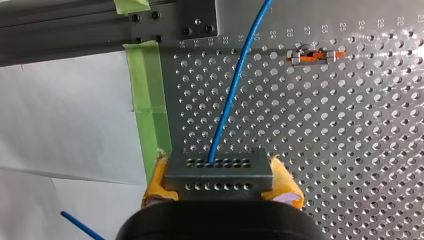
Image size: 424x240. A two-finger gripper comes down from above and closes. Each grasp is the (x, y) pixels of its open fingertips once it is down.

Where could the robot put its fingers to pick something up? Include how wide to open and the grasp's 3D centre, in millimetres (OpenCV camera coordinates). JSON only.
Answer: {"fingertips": [[327, 41], [327, 71]], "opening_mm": 36, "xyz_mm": [136, -86, 361]}

